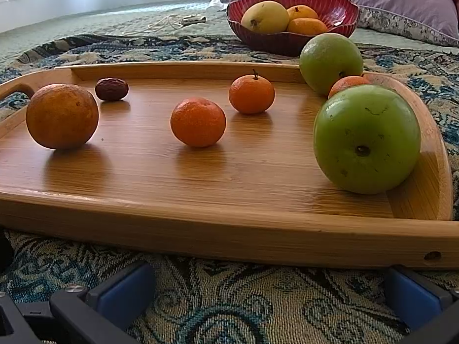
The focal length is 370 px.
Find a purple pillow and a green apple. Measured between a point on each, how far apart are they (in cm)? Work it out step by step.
Purple pillow: at (396, 2), depth ≈ 78.3 cm
Green apple: at (366, 131), depth ≈ 16.7 cm
Gap in the image plane ≈ 48.4 cm
Depth gap = 78.3 - 16.7 = 61.6 cm
Total distance = √(gap in the image plane² + depth gap²) = √(48.4² + 61.6²) = 78.3 cm
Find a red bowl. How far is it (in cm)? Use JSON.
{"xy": [333, 6], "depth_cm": 58.4}
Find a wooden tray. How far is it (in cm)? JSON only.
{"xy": [248, 197], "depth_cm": 19.1}
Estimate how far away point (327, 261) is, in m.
0.15
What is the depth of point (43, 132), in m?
0.20
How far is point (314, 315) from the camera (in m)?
0.13
